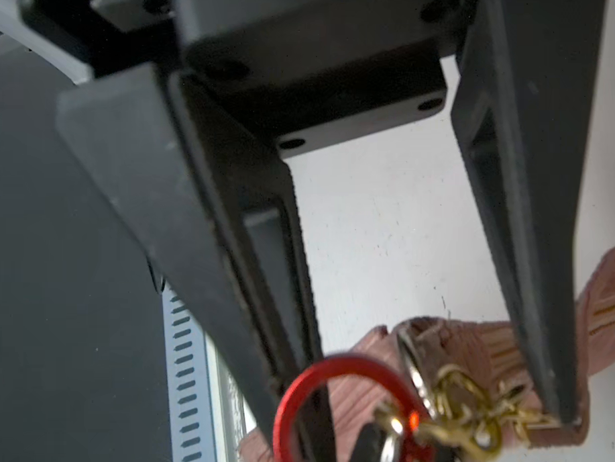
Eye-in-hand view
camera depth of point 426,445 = 77 mm
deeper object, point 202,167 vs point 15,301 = point 15,301
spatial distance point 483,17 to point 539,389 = 71 mm
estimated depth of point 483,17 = 74 mm
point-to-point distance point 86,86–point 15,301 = 553 mm
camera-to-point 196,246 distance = 82 mm
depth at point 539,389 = 90 mm
